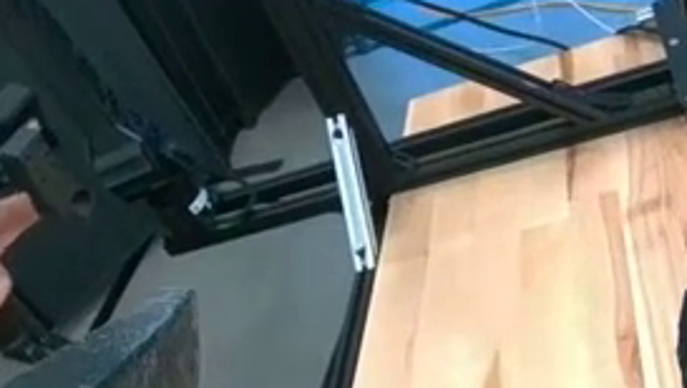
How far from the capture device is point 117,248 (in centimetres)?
278.2

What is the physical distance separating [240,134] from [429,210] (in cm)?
247.7

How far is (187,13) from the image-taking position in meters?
2.88

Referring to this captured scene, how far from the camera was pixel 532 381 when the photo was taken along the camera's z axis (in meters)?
0.58

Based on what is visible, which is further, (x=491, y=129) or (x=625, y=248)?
(x=491, y=129)

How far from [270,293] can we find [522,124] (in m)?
1.61

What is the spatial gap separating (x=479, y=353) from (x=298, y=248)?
185.0 centimetres

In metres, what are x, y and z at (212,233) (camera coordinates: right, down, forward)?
(-0.149, 0.044, 0.942)

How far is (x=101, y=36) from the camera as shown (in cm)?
265.5

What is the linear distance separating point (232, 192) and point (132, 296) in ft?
6.00

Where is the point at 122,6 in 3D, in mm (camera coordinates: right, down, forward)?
(-729, -620, 2706)

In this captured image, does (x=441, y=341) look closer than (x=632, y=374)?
No

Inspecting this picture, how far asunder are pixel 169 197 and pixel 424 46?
1.139 feet

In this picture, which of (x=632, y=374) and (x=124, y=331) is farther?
(x=632, y=374)

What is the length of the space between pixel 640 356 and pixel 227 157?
268.0cm

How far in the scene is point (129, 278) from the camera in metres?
2.77

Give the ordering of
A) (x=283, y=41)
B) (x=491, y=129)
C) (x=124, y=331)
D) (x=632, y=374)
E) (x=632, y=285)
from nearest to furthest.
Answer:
(x=124, y=331)
(x=632, y=374)
(x=632, y=285)
(x=283, y=41)
(x=491, y=129)

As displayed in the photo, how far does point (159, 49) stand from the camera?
283.3 centimetres

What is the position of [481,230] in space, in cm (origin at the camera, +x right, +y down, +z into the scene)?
(12.7, 3.3, 73.9)

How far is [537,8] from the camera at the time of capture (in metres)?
2.88

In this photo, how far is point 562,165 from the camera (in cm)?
75.6

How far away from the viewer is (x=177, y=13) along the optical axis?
112.44 inches

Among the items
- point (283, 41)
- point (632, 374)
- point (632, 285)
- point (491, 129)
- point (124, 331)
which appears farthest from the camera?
point (491, 129)
